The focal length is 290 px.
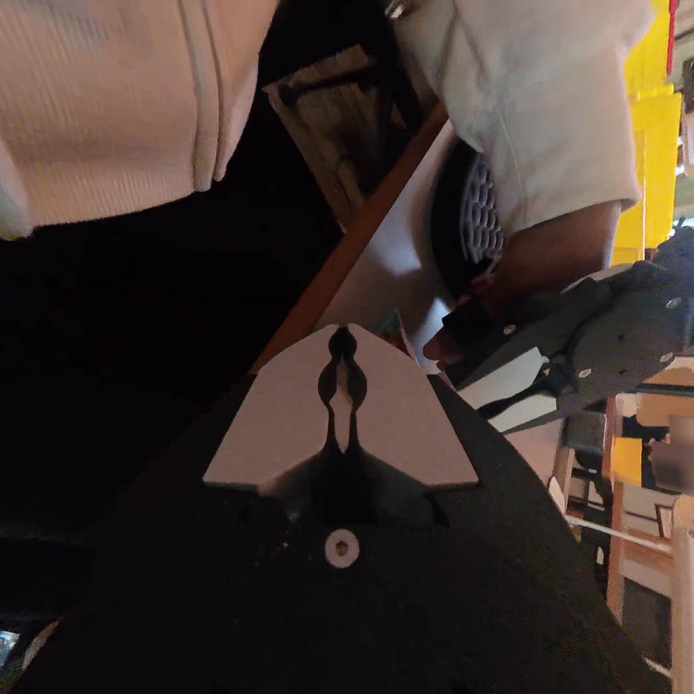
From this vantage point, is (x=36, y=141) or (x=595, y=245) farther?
(x=595, y=245)

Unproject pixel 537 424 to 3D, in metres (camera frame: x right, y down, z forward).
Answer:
(0.115, 0.047, 0.175)

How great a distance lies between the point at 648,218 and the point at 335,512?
0.86 m

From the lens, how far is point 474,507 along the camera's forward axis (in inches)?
2.37

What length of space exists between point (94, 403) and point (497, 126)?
0.26 metres

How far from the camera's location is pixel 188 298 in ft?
0.53

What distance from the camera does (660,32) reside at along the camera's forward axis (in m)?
0.87

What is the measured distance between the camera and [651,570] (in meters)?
2.01

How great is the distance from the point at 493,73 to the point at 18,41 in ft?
0.61

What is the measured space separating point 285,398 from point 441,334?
11.6 cm

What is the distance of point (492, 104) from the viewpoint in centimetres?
15.7

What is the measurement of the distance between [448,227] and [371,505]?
0.18m

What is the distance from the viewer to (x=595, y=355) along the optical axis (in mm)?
135

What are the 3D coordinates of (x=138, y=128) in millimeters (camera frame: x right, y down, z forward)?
(-71, -74, 99)

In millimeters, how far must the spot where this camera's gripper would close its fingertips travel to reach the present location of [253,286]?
78

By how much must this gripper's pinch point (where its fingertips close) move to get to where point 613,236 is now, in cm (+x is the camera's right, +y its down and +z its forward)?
(13.4, -4.7, 0.0)

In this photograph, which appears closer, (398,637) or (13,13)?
(398,637)

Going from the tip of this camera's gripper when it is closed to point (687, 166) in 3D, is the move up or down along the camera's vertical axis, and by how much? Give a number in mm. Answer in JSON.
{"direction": "up", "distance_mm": 471}

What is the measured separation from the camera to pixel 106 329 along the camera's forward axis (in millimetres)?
146

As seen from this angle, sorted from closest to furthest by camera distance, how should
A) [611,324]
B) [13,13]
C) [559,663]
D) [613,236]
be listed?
[559,663], [13,13], [611,324], [613,236]

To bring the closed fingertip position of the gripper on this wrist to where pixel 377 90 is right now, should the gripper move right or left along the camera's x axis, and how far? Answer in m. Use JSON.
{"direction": "right", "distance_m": 0.121}

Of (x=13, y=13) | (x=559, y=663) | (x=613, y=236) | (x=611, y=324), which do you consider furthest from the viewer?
(x=613, y=236)

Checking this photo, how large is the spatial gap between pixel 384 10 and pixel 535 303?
9.83 inches

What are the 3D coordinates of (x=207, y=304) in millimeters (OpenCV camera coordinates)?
(-80, -24, 168)

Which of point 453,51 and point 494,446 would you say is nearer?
point 494,446

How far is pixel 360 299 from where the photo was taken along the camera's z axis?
0.16 m

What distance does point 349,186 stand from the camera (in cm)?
110.2
